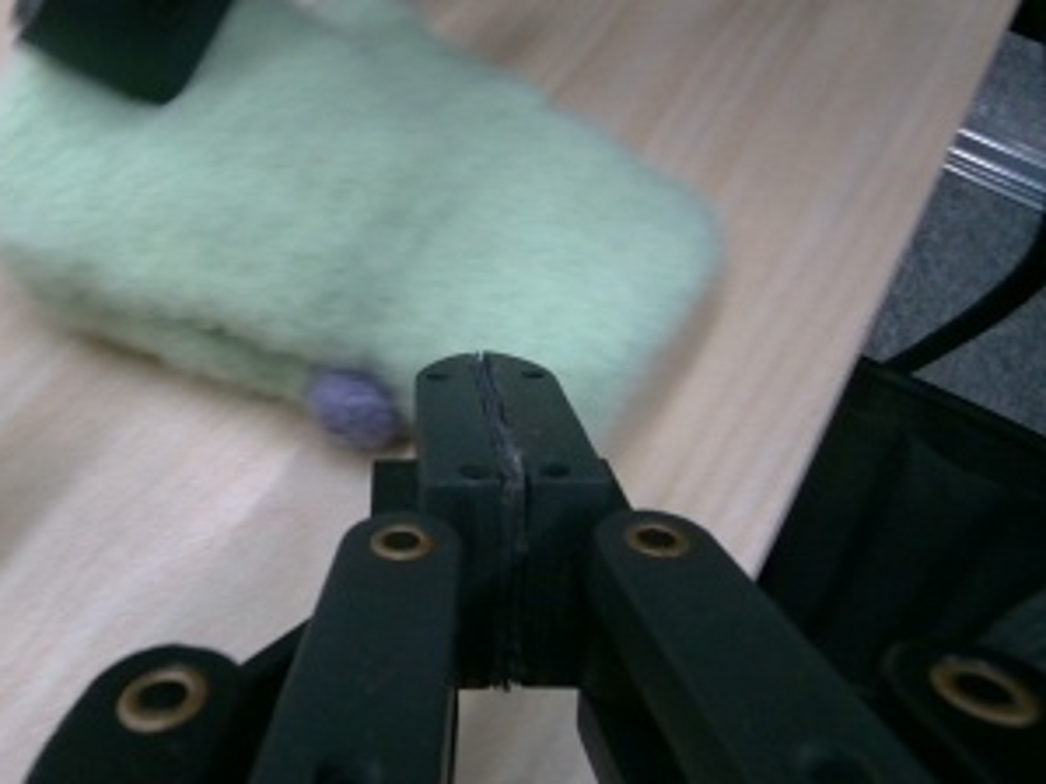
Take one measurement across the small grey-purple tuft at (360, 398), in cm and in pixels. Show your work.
Real size ≈ 1.2 cm
Opposite edges: (340, 440), (373, 374)
Apparent size = sqrt((373 - 340)^2 + (440 - 374)^2) = 74 px
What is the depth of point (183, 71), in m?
0.112
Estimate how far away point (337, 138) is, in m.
0.115
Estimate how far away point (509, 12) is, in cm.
16.7
